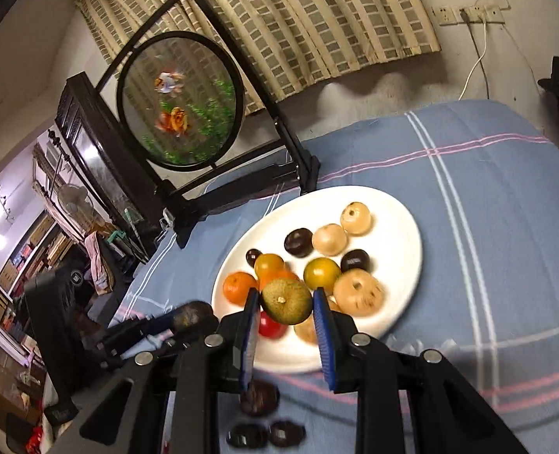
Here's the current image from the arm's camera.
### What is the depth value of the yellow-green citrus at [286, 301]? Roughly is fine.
0.11 m

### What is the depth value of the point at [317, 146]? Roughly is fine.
0.54 m

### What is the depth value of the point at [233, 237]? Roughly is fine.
0.44 m

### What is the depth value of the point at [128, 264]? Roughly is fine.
2.38 m

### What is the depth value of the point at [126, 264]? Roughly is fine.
2.39 m

